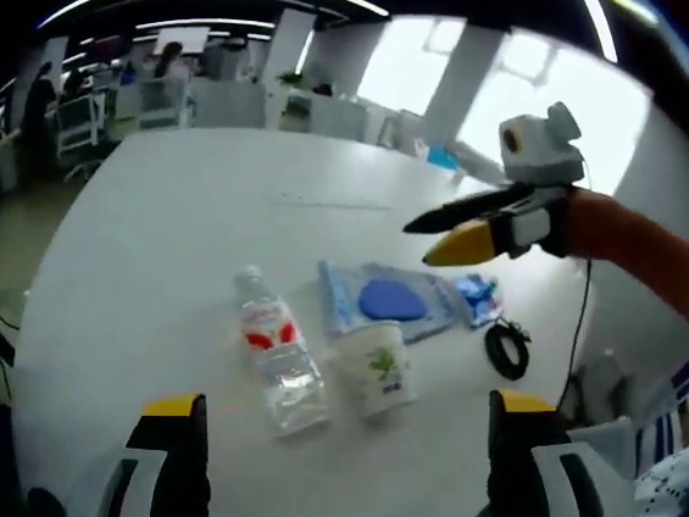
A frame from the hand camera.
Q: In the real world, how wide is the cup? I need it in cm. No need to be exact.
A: 6
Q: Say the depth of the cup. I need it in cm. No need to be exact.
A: 22
